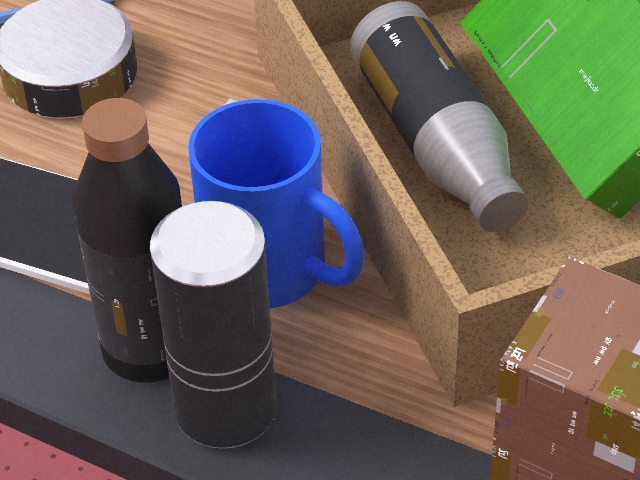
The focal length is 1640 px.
Q1. Give me the range from the camera to the surface at (229, 235). Answer in a sentence.
A1. The surface at (229, 235) sits about 75.4 cm away.

Q2. Give me the range from the camera to the mug seen at (281, 208). Answer in a sentence.
A2. The mug seen at (281, 208) sits about 84.5 cm away.

Q3. Give me the range from the camera to the bottle seen at (122, 235). Answer in a sentence.
A3. The bottle seen at (122, 235) sits about 78.2 cm away.

